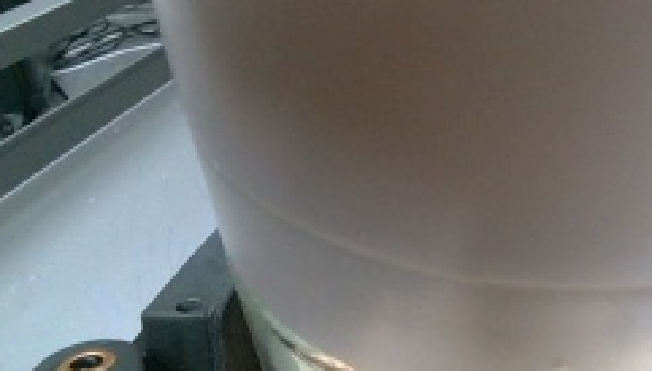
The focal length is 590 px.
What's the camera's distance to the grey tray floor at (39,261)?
0.229m
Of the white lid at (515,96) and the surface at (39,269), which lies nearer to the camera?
the white lid at (515,96)
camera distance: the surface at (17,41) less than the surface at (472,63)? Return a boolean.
false
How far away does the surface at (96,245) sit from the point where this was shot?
0.234m
